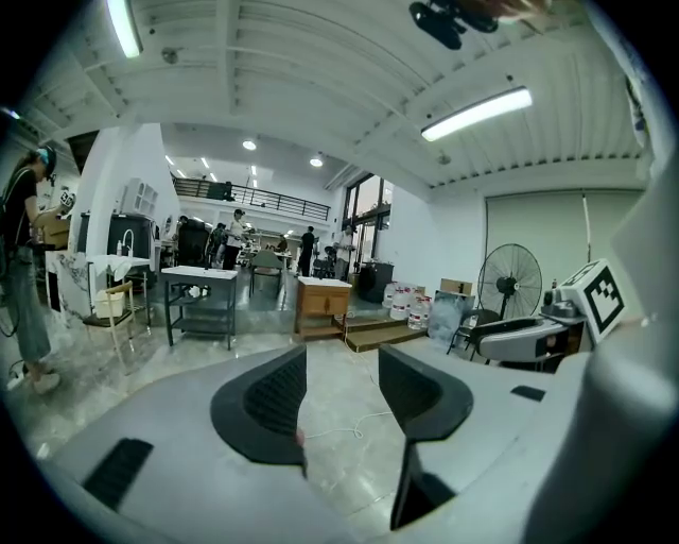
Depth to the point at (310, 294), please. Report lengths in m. Close to 1.786 m.
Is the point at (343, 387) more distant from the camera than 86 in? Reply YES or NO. NO
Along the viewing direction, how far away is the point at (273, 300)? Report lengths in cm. Maybe 243.0 cm.
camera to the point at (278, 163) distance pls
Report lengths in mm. About 5677 mm from the camera.
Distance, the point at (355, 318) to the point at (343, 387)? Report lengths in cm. Roughly 137.6 cm.
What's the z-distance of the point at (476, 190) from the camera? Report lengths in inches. Looks like 90.8 in.
